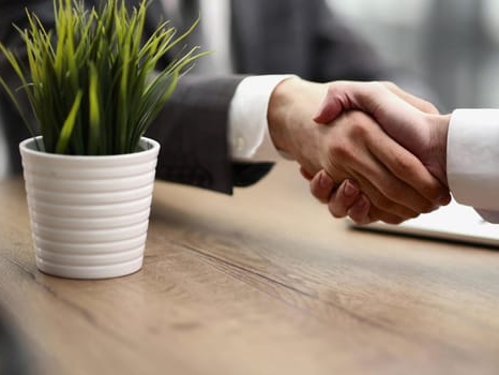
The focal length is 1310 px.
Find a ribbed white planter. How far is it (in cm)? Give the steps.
Location: (89, 210)
Endpoints: (87, 278), (90, 156)
Apparent size = √((90 - 87)² + (278 - 156)²) = 122 px
True size ≈ 9.2 cm
Depth = focal length · true size / apparent size = 1310 · 9.2 / 122 = 98.8 cm
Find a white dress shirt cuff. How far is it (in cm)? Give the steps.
Location: (479, 161)
Endpoints: (472, 109), (485, 218)
Apparent size = √((485 - 472)² + (218 - 109)²) = 110 px
True size ≈ 9.1 cm
Depth = focal length · true size / apparent size = 1310 · 9.1 / 110 = 108.4 cm
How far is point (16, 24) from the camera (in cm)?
140.0
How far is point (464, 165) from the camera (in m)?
1.098
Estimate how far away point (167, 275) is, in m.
1.021
